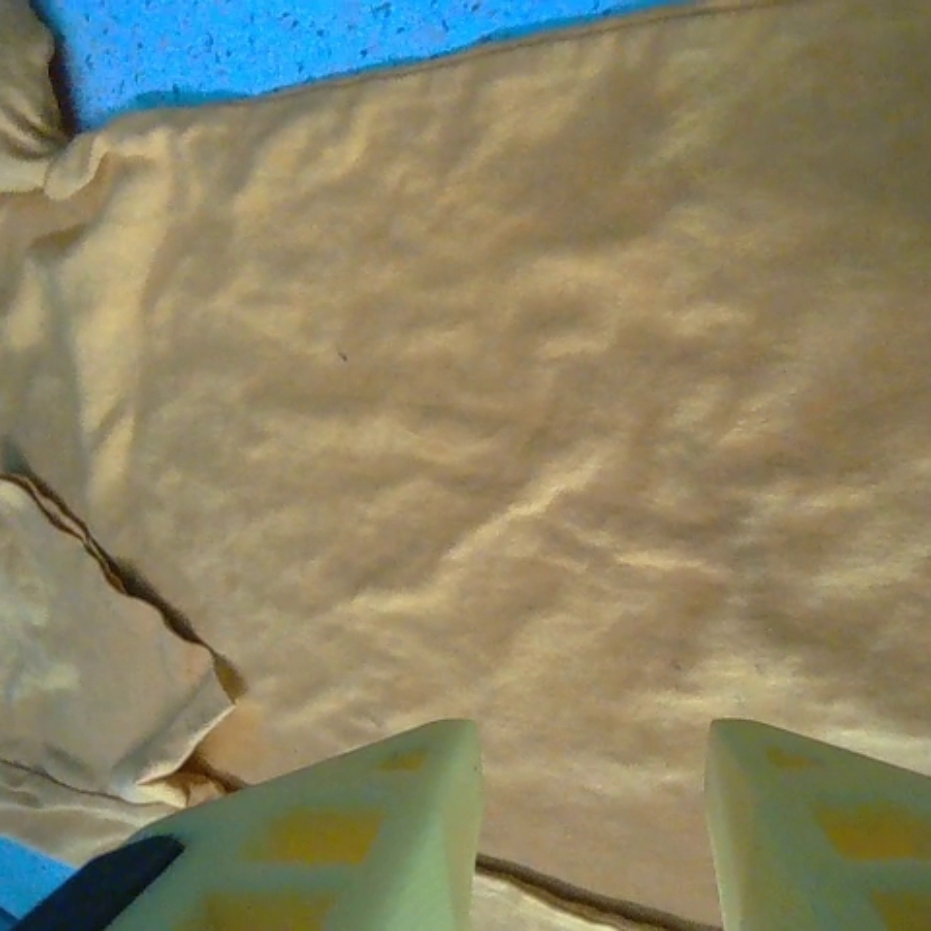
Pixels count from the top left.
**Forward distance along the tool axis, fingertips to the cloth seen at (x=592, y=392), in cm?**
10.6cm

